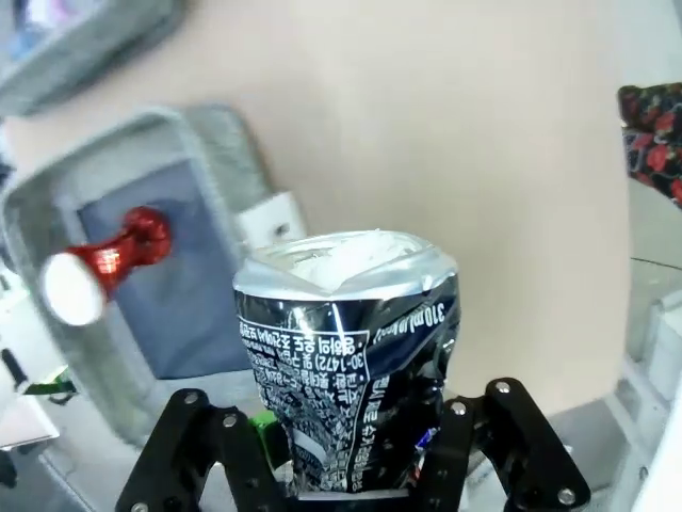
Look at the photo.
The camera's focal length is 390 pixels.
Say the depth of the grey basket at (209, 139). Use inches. 8.9 in.
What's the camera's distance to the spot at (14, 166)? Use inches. 11.9 in.
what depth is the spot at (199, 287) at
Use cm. 33.2 cm.
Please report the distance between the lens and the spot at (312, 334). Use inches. 3.3 in.
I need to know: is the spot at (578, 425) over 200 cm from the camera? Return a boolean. False
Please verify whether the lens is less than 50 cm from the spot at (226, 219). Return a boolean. True
